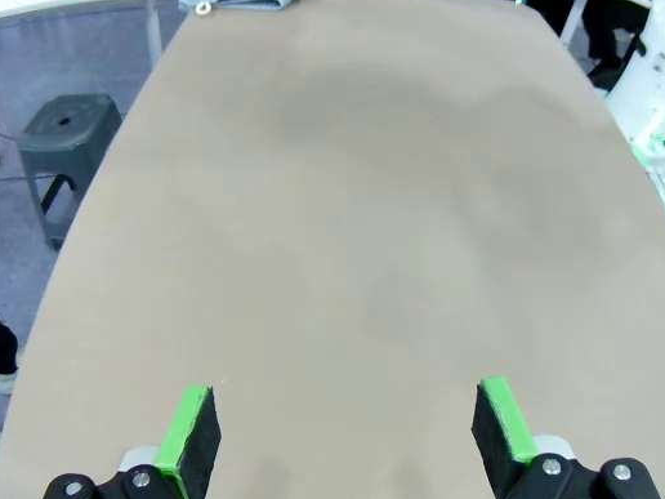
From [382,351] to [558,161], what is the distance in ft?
1.010

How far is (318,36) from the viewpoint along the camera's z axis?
580 millimetres

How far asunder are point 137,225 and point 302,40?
1.146 feet

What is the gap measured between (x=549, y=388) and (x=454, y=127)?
29.2 centimetres

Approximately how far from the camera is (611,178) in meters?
0.456

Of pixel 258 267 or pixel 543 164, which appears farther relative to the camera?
pixel 543 164

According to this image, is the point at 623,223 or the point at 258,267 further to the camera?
the point at 623,223

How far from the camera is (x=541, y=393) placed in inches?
11.66

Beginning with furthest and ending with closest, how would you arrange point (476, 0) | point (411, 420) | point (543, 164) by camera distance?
point (476, 0) → point (543, 164) → point (411, 420)

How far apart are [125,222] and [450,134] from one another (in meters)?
0.327

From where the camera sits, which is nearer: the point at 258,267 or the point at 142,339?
the point at 142,339

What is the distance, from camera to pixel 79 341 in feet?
0.961

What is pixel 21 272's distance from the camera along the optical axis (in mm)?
1331

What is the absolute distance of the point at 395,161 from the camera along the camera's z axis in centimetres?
43.0

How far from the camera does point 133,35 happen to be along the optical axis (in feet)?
7.732

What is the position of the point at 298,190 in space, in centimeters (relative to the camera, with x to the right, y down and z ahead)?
(-2.9, -5.1, 39.6)

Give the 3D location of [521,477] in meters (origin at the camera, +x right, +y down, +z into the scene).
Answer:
(0.044, 0.053, 0.093)

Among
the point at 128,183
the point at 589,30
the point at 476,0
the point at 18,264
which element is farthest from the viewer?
the point at 589,30

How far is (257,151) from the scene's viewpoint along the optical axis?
0.424 m

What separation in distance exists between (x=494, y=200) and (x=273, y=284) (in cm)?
21.7

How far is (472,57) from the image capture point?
587mm

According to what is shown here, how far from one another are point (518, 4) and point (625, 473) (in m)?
0.909

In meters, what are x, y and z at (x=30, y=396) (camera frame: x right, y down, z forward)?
(-0.208, 0.098, 0.262)
